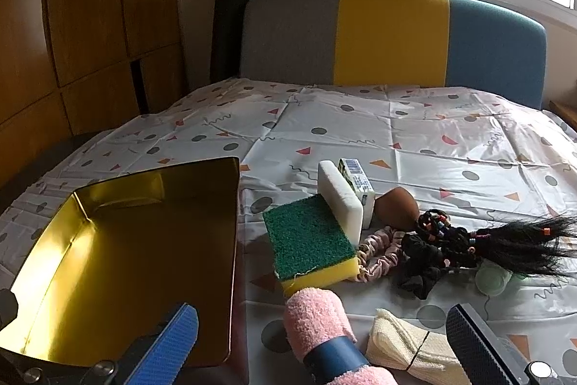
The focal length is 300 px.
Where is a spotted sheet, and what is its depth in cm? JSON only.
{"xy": [486, 159], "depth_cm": 48.4}
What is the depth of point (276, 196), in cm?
38.1
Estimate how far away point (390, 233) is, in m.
0.318
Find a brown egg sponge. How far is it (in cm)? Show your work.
Location: (397, 209)
Endpoints: (381, 221), (415, 201)
Size in pixels = √((415 - 381)² + (221 - 201)²) = 39 px
Physical size ≈ 4.5 cm
Distance = focal length × physical size / size in pixels = 300 × 4.5 / 39 = 34.6 cm
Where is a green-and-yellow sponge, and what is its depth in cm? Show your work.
Location: (313, 253)
Endpoints: (274, 255), (343, 233)
Size in pixels = √((343 - 274)² + (255 - 233)²) = 72 px
Physical size ≈ 6.6 cm
Distance = focal length × physical size / size in pixels = 300 × 6.6 / 72 = 27.5 cm
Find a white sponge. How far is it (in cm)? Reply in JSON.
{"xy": [335, 190], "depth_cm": 30.0}
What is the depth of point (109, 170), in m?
0.477
